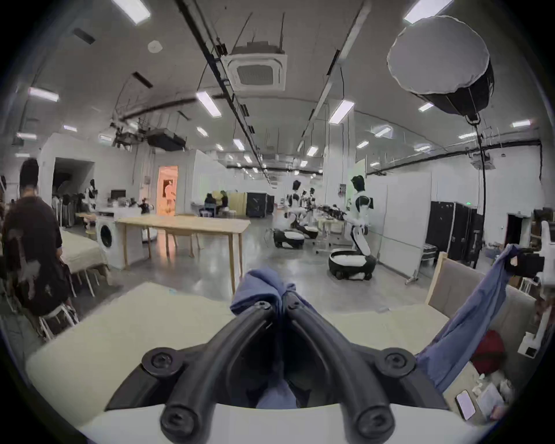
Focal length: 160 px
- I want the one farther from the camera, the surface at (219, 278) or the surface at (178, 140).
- The surface at (178, 140)
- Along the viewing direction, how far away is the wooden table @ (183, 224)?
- About 1.59 m
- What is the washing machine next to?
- It is next to a long wooden table.
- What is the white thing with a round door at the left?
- A washing machine
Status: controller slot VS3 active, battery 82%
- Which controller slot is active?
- VS3
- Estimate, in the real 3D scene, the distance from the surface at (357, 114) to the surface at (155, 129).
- About 7.83 m
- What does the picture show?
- A robot gripper holds a blue cloth over a pale surface in a large, brightly lit indoor space with tables, other robots and a seated person.
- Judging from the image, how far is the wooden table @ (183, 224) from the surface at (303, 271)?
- About 1.84 m
